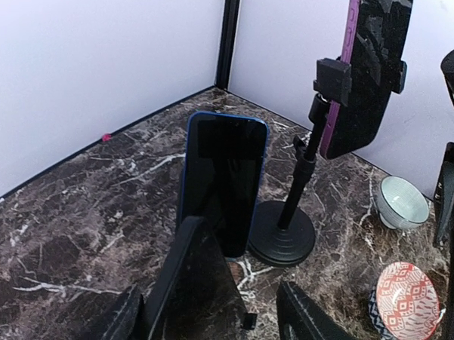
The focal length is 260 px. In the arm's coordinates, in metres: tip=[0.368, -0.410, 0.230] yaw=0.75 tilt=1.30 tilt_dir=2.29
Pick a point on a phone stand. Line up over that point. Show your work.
Phone stand: at (282, 237)
Where the gripper would land: (208, 312)
Offset right in the picture: about 0.115 m
Offset up in the picture: about 0.156 m
Picture right, in the arm's axes = (cos(yaw), sin(yaw)) = (cos(0.75), sin(0.75)) = (0.732, 0.682)
Picture up, in the arm's axes = (-sin(yaw), cos(yaw)) = (-0.682, 0.732)
Move = offset right * picture right + offset up * picture up = 0.115 * (0.732, 0.682) + 0.156 * (-0.682, 0.732) = (-0.022, 0.193) m
New position = tip + move = (0.368, -0.410) + (-0.022, 0.193) = (0.346, -0.217) m
Distance to move = sqrt((-0.022)^2 + 0.193^2) = 0.194 m
Lined up before the move (within 0.02 m)? 0.194 >= 0.02, so no
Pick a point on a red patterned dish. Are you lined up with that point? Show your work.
Red patterned dish: at (407, 301)
Where the gripper would land: (208, 312)
Offset right in the picture: about 0.300 m
Offset up in the picture: about 0.030 m
Picture right, in the arm's axes = (cos(yaw), sin(yaw)) = (cos(0.75), sin(0.75)) = (0.732, 0.682)
Picture up, in the arm's axes = (-sin(yaw), cos(yaw)) = (-0.682, 0.732)
Move = offset right * picture right + offset up * picture up = 0.300 * (0.732, 0.682) + 0.030 * (-0.682, 0.732) = (0.199, 0.227) m
New position = tip + move = (0.368, -0.410) + (0.199, 0.227) = (0.567, -0.183) m
Distance to move = sqrt(0.199^2 + 0.227^2) = 0.302 m
Lined up (within 0.02 m)? 0.302 >= 0.02, so no
